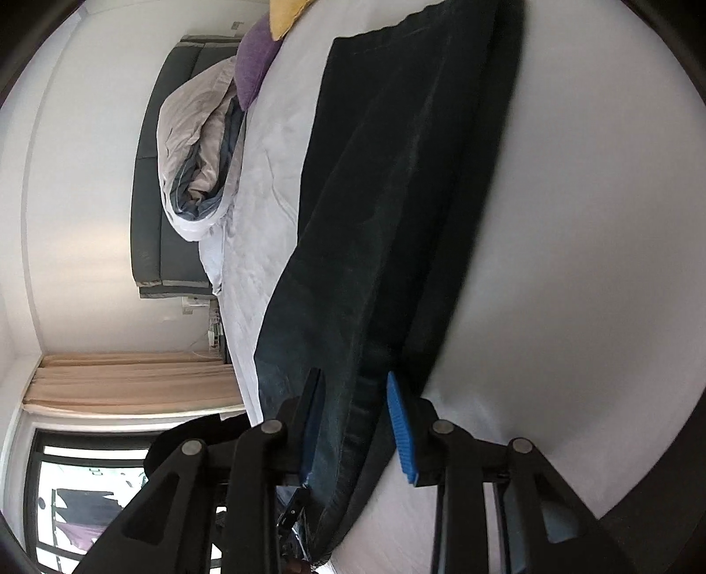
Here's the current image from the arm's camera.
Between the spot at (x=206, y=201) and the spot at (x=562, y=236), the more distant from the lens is the spot at (x=206, y=201).
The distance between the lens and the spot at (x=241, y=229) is 70.9cm.
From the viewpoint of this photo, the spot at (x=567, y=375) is 7.4cm away.
